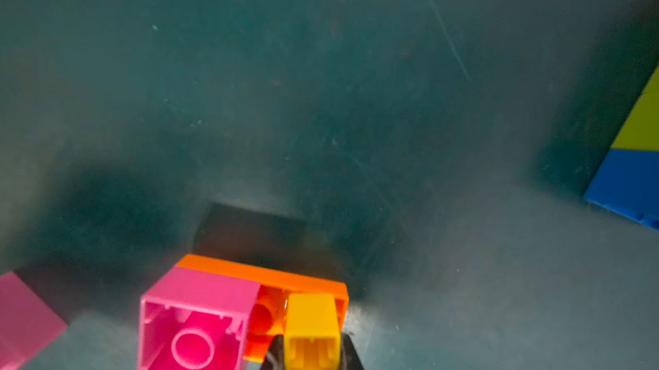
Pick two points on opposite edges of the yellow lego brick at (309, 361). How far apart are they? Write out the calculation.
True span ≈ 1.4 cm
Edges: (284, 361), (339, 361)
Apparent span = 339 - 284 = 55 px
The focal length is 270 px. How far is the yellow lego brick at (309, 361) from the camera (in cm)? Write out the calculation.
Distance from the camera = focal length × true span / apparent span = 270 × 1.4 / 55 = 6.9 cm
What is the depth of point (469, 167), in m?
0.104
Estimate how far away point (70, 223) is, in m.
0.113
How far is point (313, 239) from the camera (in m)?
0.112
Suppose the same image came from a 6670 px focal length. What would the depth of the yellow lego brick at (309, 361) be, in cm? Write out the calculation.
Distance from the camera = focal length × true span / apparent span = 6670 × 1.4 / 55 = 169.8 cm
